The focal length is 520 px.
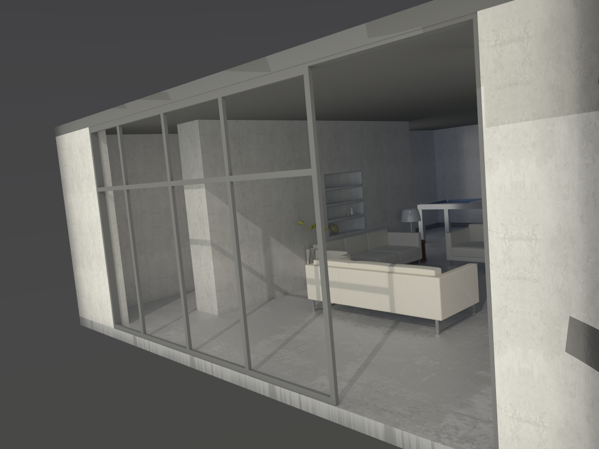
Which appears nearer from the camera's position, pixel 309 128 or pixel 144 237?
pixel 309 128

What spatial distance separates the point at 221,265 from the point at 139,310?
1232mm

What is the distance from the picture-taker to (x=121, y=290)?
6579 mm

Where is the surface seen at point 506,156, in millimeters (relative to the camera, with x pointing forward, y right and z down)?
(2688, 1075, -350)

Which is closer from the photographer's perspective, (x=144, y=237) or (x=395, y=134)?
(x=144, y=237)

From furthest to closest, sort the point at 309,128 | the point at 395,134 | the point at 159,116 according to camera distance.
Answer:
the point at 395,134 → the point at 159,116 → the point at 309,128

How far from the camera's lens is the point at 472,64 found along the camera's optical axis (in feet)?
13.9

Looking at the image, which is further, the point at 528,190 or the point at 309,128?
the point at 309,128

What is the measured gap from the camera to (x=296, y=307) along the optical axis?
22.2 feet

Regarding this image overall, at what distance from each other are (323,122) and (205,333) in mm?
3813

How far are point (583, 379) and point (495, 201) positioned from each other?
3.21 feet

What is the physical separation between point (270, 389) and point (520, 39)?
3.23 metres

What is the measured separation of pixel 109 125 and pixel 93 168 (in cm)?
71

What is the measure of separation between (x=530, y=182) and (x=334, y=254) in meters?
4.83

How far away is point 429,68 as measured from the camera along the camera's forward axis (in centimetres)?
426

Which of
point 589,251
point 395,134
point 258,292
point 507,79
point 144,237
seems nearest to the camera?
point 589,251

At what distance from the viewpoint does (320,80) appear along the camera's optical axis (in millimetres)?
4401

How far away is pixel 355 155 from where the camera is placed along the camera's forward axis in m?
8.60

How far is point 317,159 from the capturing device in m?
3.68

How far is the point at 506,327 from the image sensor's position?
111 inches

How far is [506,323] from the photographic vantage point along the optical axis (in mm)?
2810

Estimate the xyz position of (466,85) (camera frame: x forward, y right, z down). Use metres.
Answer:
(5.48, 1.76, -1.47)

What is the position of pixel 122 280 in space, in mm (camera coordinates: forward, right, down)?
(6580, -2244, 709)
